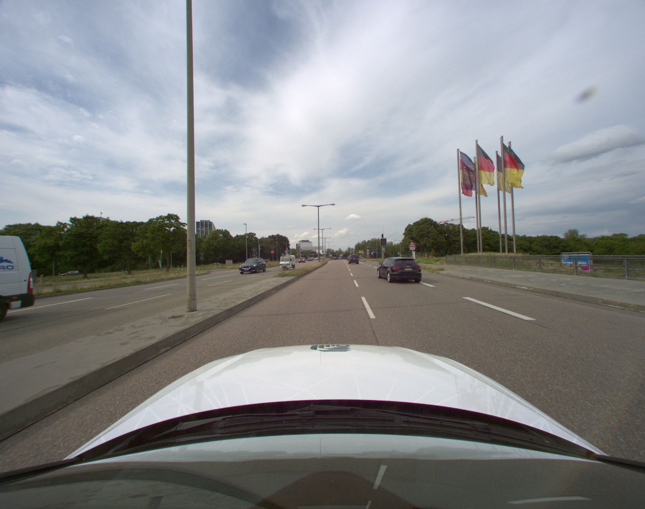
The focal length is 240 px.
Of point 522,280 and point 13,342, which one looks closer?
point 13,342

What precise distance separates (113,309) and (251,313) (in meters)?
5.27

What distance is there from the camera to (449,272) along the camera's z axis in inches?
703

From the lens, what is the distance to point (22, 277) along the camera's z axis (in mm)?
7134

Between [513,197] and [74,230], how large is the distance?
265 feet

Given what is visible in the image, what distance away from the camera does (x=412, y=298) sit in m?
8.39

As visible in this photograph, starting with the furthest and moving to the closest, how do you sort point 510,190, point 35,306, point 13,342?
point 510,190, point 35,306, point 13,342

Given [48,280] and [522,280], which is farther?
[522,280]

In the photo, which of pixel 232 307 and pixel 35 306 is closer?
pixel 232 307

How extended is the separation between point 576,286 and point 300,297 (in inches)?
421

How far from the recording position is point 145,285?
58.8 ft

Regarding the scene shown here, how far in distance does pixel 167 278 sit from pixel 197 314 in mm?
20065

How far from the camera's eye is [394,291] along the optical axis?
9974 millimetres

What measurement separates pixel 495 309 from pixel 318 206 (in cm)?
3605

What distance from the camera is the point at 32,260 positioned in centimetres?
744

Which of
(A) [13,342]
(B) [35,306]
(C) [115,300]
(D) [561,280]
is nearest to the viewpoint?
(A) [13,342]

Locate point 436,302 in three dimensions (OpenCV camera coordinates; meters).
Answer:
(3.51, 1.56, 7.74)

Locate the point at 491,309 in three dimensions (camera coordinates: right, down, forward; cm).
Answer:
(446, 152, 655)

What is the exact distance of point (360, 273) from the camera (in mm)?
20792

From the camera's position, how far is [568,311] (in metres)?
6.35

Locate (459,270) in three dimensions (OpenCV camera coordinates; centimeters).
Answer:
(1067, 135, 1946)

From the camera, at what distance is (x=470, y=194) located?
45.4m

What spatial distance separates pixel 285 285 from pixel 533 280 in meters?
12.0
